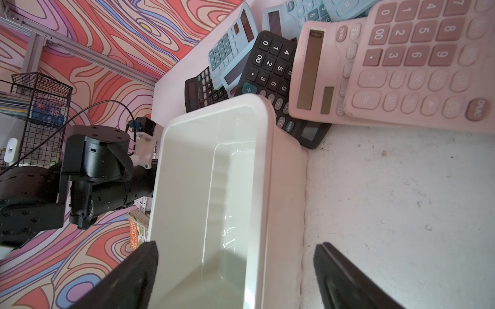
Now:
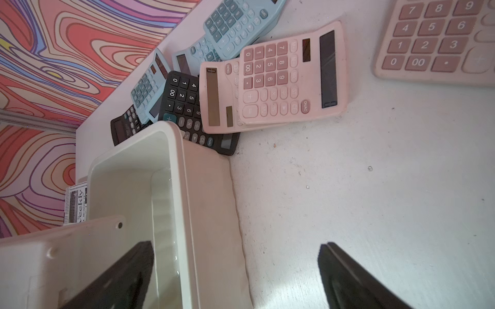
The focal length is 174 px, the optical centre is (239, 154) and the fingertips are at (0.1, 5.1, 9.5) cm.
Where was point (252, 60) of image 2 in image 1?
[391, 22]
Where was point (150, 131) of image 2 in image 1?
[236, 103]
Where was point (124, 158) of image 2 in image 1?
[199, 126]
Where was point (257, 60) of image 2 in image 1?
[399, 22]
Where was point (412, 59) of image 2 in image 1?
out of view
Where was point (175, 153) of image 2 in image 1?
[263, 140]
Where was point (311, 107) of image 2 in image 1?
[490, 112]
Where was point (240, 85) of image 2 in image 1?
[358, 59]
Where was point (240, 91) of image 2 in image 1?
[355, 67]
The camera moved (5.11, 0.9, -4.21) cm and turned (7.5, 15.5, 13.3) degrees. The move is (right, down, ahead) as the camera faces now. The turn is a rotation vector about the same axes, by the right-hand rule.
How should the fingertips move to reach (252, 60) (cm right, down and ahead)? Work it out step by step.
Same point in image 1: (391, 22)
Lens distortion: small
Without the rotation = (391, 22) rotated by (-7.5, -15.5, -13.3) degrees = (292, 51)
Shift in x = 292 − 252 = 40 px
Pixels from centre = 292 − 239 = 53 px
Depth = (focal length × move right − pixels from centre × move ahead) ÷ shift = (174 × 5.11 − 53 × (-4.21)) ÷ 40 = (889.14 − (-223.13)) ÷ 40 = 1112.27 ÷ 40 = 27.8 cm
Right of the camera ≈ 2.2 cm
Down from the camera ≈ -14.1 cm
Offset = (right, down, depth) − fingertips = (2.2, -14.1, 27.8) − (0.1, 5.1, 9.5) = (2.1, -19.2, 18.3) cm
Between the fingers? no
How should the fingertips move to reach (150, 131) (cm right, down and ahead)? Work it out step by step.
Same point in image 1: (236, 103)
Lens distortion: small
Without the rotation = (236, 103) rotated by (-7.5, -15.5, -13.3) degrees = (179, 133)
Shift in x = 179 − 150 = 29 px
Pixels from centre = 179 − 239 = -60 px
Depth = (focal length × move right − pixels from centre × move ahead) ÷ shift = (174 × 5.11 − (-60) × (-4.21)) ÷ 29 = (889.14 − 252.6) ÷ 29 = 636.54 ÷ 29 = 21.9 cm
Right of the camera ≈ -11.2 cm
Down from the camera ≈ -2.7 cm
Offset = (right, down, depth) − fingertips = (-11.2, -2.7, 21.9) − (0.1, 5.1, 9.5) = (-11.3, -7.8, 12.4) cm
Between the fingers? no
